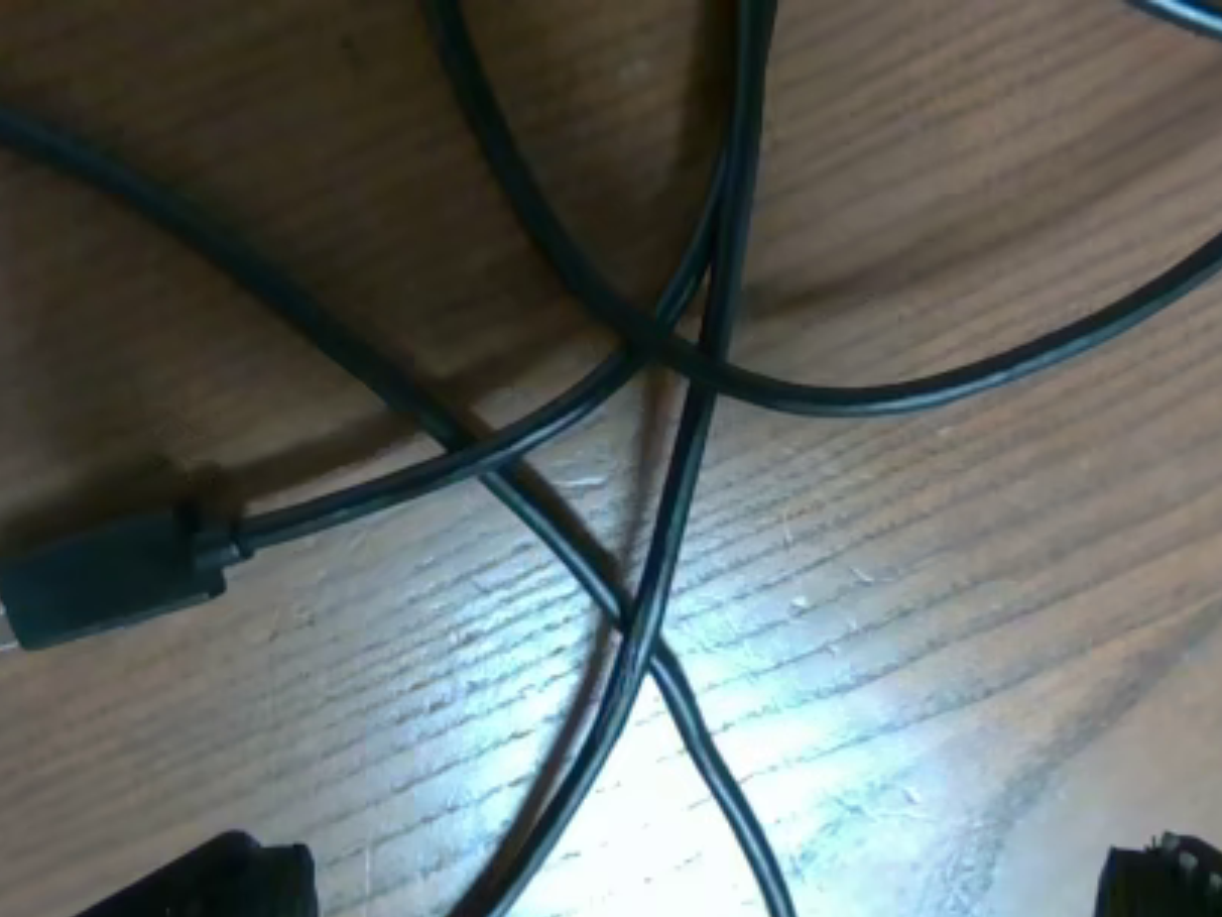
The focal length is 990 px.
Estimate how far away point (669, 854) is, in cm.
17.6
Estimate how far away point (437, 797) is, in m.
0.163
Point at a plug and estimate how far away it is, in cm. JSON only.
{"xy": [122, 573], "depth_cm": 13.6}
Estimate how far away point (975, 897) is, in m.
0.195
